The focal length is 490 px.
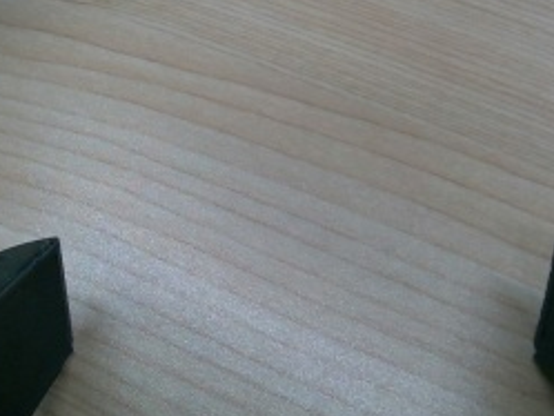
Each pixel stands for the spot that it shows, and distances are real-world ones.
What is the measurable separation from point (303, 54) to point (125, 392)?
0.095m

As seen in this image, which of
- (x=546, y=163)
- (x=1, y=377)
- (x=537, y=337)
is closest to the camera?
(x=1, y=377)

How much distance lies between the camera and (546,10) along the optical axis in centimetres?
14.4

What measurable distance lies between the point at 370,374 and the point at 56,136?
3.61 inches

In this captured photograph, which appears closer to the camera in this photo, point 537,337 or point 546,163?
point 537,337

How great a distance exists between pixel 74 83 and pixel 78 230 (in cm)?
4.3

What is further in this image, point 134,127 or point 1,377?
point 134,127

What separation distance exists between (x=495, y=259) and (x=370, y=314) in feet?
0.101

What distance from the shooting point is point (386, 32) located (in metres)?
0.138

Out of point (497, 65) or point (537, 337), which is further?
point (497, 65)

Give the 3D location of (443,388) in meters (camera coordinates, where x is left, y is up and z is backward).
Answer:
(-0.032, -0.035, -0.094)

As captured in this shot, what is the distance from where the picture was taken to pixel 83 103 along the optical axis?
0.404ft

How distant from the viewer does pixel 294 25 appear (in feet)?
0.454

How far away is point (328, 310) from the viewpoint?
10.0 cm

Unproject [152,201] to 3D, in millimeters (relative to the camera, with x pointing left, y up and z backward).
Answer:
(29, 1, -111)

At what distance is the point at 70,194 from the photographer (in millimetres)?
111

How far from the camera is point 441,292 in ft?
0.336

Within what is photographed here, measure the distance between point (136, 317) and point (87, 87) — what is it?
6.4 cm

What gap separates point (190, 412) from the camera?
0.295 ft

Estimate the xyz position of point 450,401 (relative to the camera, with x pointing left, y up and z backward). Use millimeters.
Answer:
(-33, -37, -92)

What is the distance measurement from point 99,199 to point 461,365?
86 mm

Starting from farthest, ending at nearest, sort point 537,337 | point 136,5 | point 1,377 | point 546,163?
1. point 136,5
2. point 546,163
3. point 537,337
4. point 1,377

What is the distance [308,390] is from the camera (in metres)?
0.093
